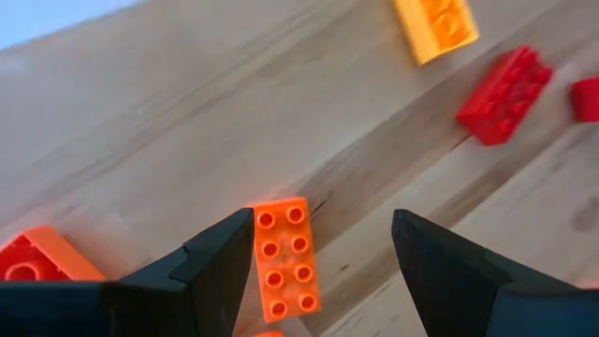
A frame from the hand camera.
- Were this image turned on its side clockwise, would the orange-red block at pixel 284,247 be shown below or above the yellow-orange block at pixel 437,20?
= above
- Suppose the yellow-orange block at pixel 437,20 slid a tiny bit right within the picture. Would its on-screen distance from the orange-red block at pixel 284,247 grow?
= yes
